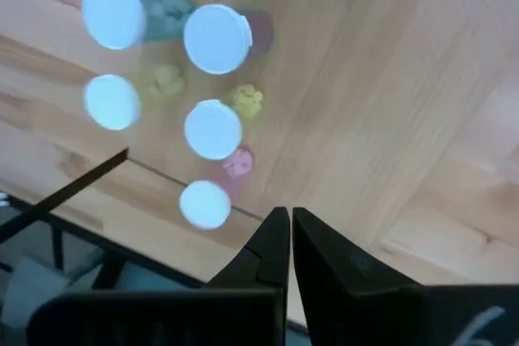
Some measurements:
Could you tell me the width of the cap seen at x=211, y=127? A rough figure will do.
Approx. 0.03 meters
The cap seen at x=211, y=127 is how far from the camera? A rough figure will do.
Approx. 0.14 meters
